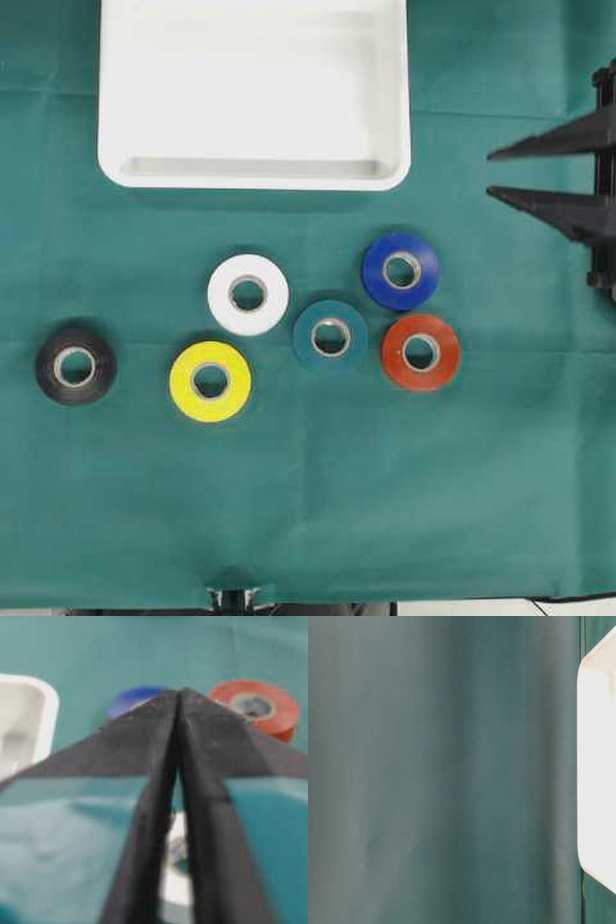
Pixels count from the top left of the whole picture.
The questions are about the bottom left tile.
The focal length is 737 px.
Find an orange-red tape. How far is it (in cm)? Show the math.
Position in the image: (255, 705)
Opposite edges: (220, 684), (298, 723)
Span in pixels = sqrt((298 - 220)^2 + (723 - 684)^2) = 87 px
Real span ≈ 7.2 cm
Distance = focal length * real span / span in pixels = 737 * 7.2 / 87 = 61.0 cm
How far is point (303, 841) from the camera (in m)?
0.091
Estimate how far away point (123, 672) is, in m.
0.656
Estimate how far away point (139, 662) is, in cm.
67.1
